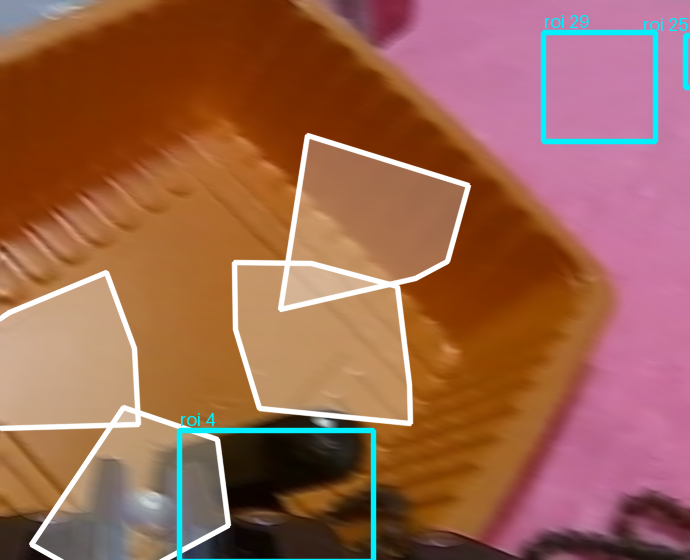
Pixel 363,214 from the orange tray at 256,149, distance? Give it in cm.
5.4 cm
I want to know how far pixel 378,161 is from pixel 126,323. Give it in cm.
12.5 cm
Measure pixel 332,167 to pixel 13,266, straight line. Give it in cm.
14.0 cm
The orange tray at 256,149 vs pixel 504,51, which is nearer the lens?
the orange tray at 256,149
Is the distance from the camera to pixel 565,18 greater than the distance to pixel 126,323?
yep
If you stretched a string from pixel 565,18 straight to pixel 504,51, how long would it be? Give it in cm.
15.2 cm
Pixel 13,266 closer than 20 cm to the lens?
nope
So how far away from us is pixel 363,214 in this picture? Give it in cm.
33.5 cm
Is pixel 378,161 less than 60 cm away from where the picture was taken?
yep
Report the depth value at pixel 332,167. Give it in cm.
33.2 cm
